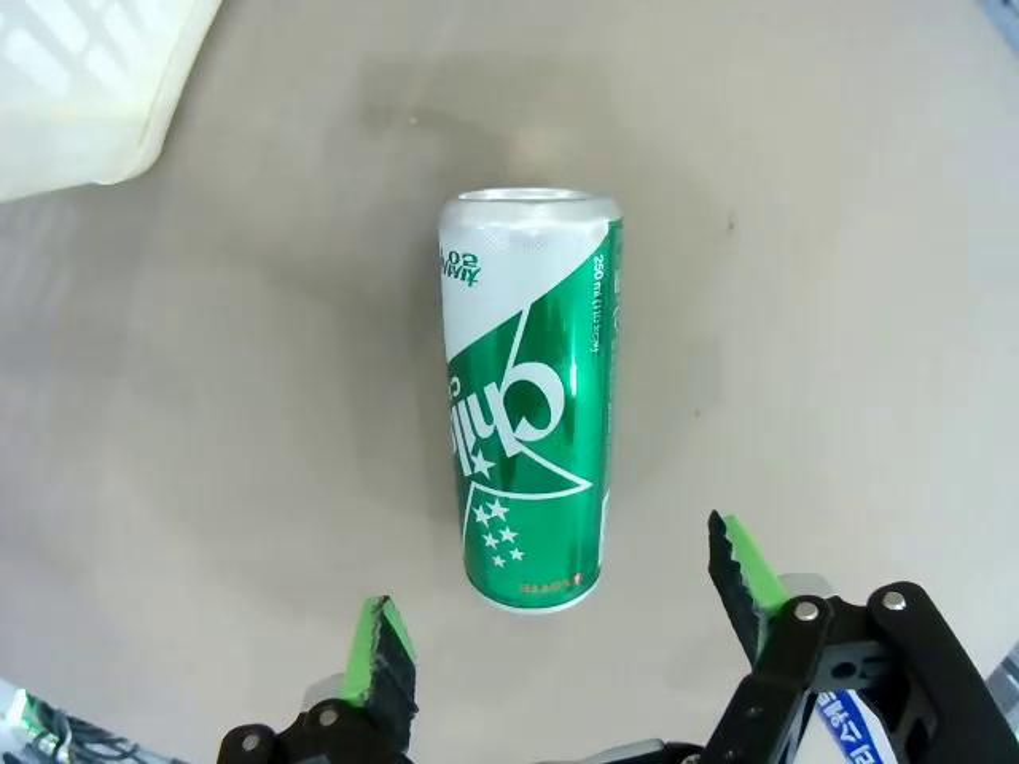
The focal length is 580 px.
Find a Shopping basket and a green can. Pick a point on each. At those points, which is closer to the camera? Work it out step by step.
Shopping basket: at (80, 80), depth ≈ 9.6 cm
Green can: at (530, 400), depth ≈ 15.3 cm
Compare the depths: 9.6 < 15.3
Closer to the camera: Shopping basket
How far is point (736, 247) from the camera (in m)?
0.193
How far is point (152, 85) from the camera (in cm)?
13.0
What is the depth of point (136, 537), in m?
0.219
